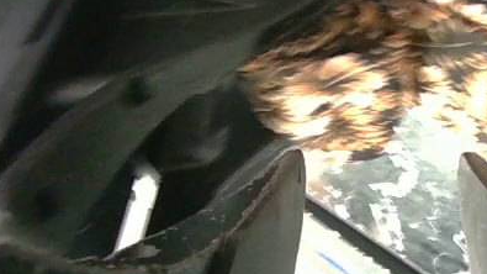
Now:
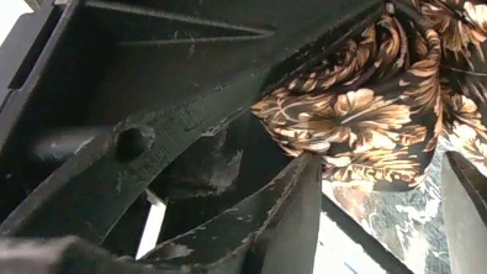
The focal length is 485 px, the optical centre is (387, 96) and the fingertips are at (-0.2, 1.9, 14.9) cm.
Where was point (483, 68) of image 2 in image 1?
[446, 41]
